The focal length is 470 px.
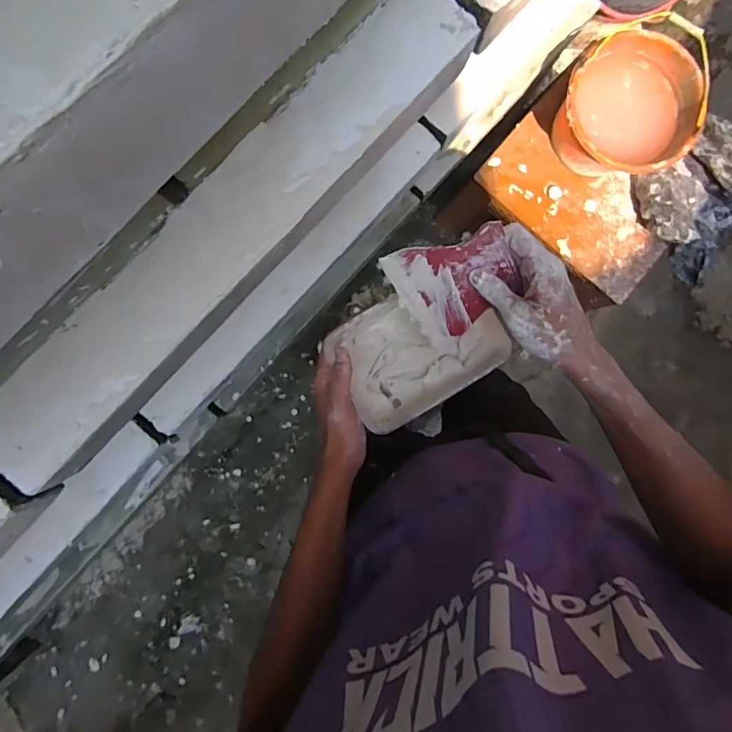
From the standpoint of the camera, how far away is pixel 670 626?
320 millimetres

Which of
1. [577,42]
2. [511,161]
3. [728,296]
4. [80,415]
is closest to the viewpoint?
[80,415]

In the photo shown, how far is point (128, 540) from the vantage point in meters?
1.507

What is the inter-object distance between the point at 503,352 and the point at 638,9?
1.499m

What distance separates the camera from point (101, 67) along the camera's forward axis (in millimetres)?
146

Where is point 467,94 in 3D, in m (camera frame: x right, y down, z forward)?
(0.219, -0.589, 0.926)

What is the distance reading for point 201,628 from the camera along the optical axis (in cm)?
153.5

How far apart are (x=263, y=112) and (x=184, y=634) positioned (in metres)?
1.557

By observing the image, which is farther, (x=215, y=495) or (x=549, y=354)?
(x=215, y=495)

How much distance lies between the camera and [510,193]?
1.028 meters

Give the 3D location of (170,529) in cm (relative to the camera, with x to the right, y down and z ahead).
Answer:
(-56.4, 45.6, 150.3)

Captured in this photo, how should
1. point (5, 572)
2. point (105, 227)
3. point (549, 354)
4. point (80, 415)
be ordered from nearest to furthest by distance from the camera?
point (105, 227) < point (549, 354) < point (80, 415) < point (5, 572)

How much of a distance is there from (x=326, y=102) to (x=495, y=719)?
465mm

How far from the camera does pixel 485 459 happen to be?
0.540 meters

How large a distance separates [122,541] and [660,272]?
6.122 feet

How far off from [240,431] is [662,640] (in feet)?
4.367

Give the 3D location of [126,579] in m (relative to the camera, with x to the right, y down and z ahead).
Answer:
(-0.686, 0.595, 1.518)

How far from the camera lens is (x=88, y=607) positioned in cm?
149.9

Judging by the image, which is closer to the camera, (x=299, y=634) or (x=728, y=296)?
(x=299, y=634)

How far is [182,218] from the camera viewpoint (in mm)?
425

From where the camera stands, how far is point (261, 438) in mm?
1528

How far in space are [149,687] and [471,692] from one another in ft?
5.165
